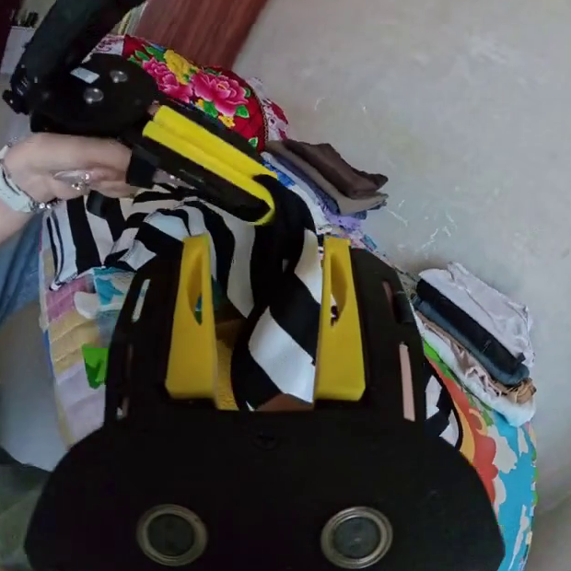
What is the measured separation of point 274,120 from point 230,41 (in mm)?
1026

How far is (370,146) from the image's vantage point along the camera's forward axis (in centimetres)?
118.3

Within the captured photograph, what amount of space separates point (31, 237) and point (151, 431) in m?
0.703

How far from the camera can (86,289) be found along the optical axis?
0.321 m

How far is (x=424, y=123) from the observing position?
38.79 inches

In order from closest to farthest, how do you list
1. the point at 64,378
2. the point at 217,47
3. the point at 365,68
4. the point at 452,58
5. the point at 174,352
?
the point at 174,352 → the point at 64,378 → the point at 452,58 → the point at 365,68 → the point at 217,47

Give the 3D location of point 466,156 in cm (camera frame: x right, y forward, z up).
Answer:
(82.4, 90.6, 53.1)

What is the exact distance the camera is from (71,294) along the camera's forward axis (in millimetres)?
319

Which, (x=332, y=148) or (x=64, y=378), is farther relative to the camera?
(x=332, y=148)

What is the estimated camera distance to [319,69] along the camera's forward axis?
1.241 metres

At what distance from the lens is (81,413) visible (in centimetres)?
23.3

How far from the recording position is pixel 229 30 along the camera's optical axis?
134.8 centimetres

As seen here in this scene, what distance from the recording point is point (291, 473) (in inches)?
1.83

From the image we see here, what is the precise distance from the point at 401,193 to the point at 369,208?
0.219 m

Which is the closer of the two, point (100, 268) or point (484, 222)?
point (100, 268)

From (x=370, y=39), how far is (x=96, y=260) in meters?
1.688

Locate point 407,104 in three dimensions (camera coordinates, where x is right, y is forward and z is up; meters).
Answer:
(0.630, 1.005, 0.858)

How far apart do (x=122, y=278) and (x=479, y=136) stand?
137.3 cm

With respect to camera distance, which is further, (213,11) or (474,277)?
(213,11)

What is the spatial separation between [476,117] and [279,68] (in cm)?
134.1

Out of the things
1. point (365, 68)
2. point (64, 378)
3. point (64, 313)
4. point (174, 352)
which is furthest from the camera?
point (365, 68)

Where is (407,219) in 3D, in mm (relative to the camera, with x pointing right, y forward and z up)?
(591, 1149, 296)

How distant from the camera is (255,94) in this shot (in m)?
1.251
